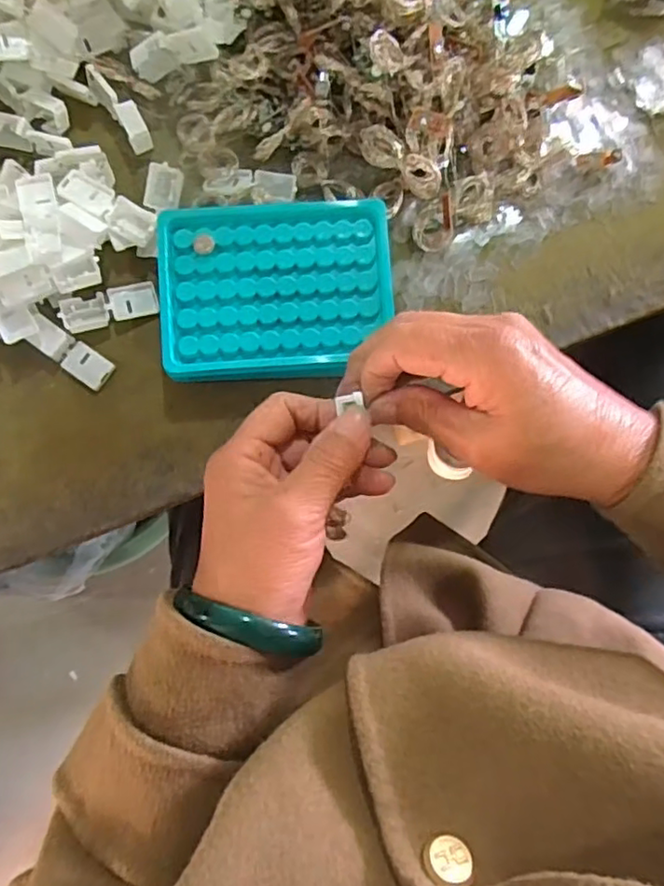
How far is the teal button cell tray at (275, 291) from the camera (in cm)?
34.9
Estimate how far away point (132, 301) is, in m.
0.35
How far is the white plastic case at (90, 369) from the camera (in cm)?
35.4
